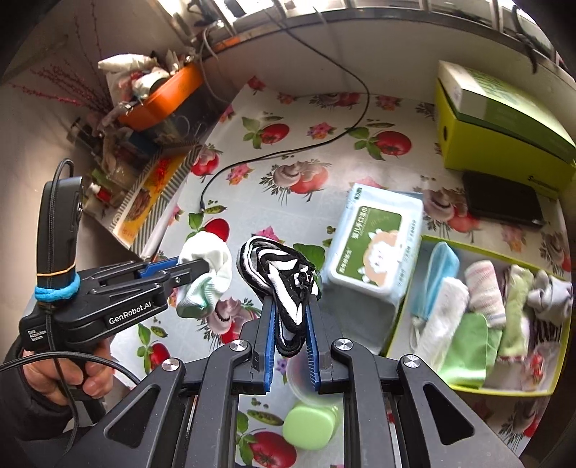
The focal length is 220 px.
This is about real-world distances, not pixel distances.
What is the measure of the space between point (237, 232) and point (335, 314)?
210mm

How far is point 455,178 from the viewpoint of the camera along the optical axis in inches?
10.19

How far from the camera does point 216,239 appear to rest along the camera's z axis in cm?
20.0

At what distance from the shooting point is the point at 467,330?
0.162 m

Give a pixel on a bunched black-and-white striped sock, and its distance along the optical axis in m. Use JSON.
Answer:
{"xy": [279, 268], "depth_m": 0.129}

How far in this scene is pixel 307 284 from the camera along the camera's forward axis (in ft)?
0.395

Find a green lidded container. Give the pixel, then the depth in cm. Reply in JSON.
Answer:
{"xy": [310, 427], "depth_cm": 15.4}

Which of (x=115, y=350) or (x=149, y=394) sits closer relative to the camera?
(x=149, y=394)

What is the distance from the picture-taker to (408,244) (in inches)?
7.62

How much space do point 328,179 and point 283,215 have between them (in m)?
0.092

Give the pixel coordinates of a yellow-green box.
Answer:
(504, 144)

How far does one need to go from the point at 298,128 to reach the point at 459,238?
0.363 meters

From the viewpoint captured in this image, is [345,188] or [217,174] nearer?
[345,188]

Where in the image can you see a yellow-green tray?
(562, 355)

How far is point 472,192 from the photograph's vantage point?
23.2 centimetres

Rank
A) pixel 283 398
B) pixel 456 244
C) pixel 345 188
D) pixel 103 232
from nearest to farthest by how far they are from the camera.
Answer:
pixel 456 244
pixel 283 398
pixel 345 188
pixel 103 232

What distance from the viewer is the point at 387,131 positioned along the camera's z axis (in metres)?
0.338

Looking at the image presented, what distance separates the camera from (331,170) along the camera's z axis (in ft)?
1.119

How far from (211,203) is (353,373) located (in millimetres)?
406

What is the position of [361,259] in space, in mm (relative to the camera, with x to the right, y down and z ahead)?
(69, 14, 200)

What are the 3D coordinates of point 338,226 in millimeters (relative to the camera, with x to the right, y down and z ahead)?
(55, -20, 234)
